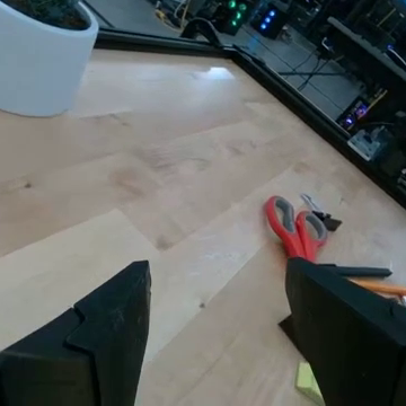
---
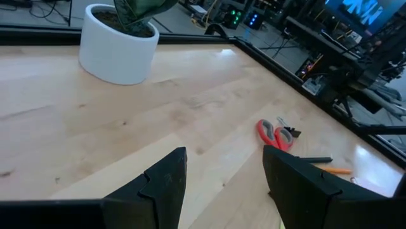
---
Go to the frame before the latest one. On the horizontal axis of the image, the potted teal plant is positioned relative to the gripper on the left.
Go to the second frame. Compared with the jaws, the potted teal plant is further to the left in the image.
